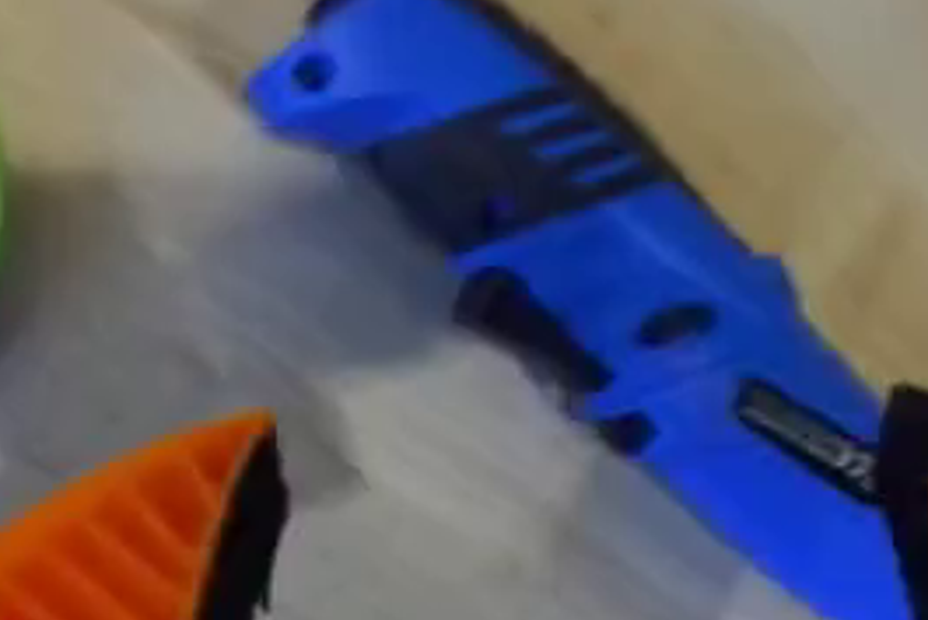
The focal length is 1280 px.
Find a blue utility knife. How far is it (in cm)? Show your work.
Position in the image: (583, 292)
Edges: (558, 384), (717, 217)
Span in the image = sqrt((717 - 558)^2 + (384 - 217)^2) = 231 px
Actual span ≈ 4.7 cm
Depth = focal length * actual span / span in the image = 1280 * 4.7 / 231 = 26.0 cm
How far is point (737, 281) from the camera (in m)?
0.259
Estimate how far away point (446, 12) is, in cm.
23.2
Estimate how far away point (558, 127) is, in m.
0.242
